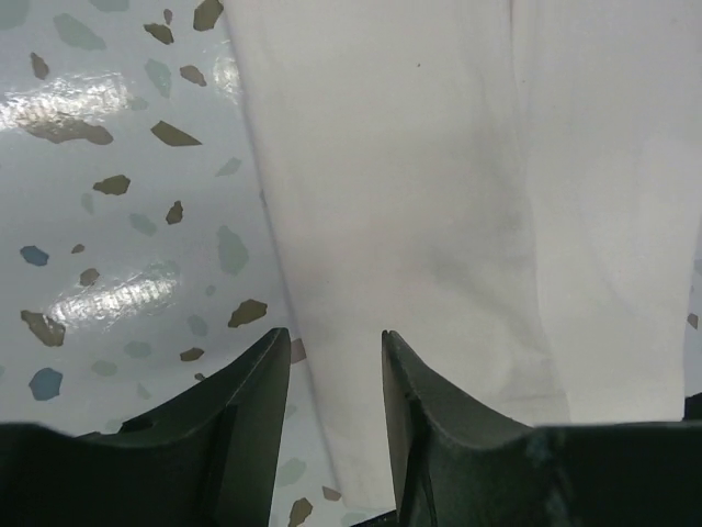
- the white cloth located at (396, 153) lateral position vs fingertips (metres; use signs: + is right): 0.026
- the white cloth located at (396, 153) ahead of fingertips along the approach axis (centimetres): 8.8
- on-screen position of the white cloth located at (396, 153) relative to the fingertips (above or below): above
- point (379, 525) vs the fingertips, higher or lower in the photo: lower
